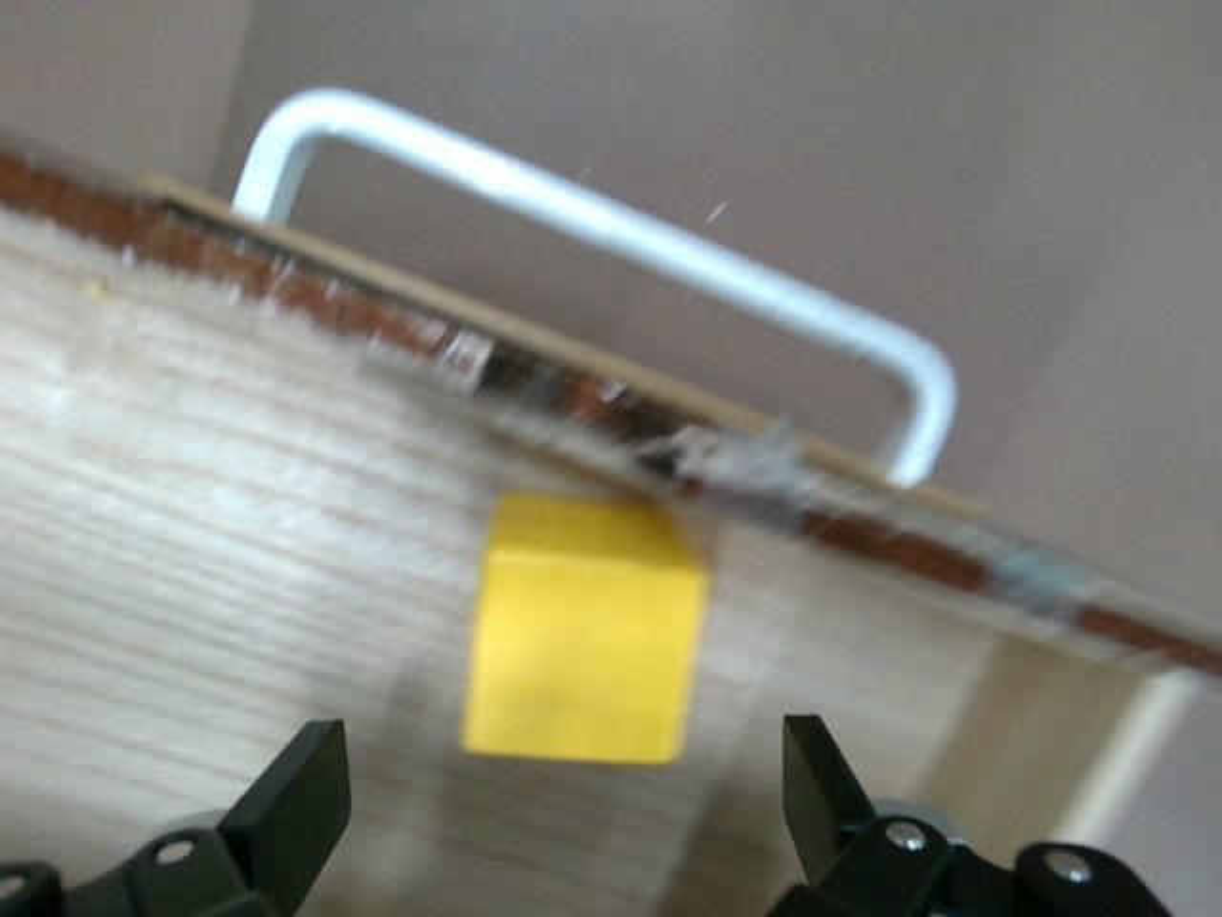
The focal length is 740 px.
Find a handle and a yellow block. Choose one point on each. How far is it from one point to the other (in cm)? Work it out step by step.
Handle: at (316, 115), depth ≈ 14.2 cm
Yellow block: at (592, 591), depth ≈ 14.2 cm
Difference in the image plane ≈ 10.6 cm
Depth difference = 14.2 - 14.2 = 0.0 cm
Straight-line distance = √(difference in the image plane² + depth difference²) = √(10.6² + 0.0²) = 10.6 cm
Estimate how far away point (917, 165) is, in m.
0.29
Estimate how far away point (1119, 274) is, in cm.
31.3
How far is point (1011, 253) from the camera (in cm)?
30.7
